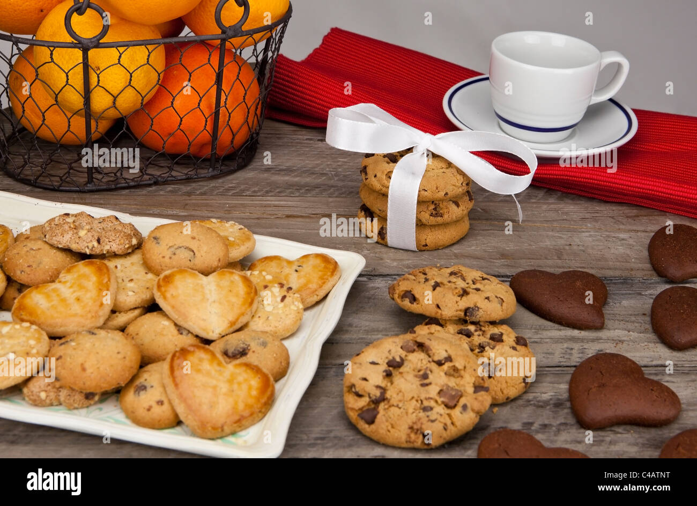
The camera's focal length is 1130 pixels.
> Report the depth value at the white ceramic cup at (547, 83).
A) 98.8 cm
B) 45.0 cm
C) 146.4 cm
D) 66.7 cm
D) 66.7 cm
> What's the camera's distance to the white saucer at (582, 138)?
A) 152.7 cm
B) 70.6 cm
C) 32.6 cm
B) 70.6 cm
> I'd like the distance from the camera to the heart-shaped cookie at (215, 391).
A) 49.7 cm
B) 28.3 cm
A) 49.7 cm
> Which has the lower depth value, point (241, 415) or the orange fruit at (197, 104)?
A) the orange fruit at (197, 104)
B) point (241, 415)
B) point (241, 415)
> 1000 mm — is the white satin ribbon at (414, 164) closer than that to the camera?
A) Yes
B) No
A) Yes
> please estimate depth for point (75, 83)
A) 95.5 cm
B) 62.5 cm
B) 62.5 cm
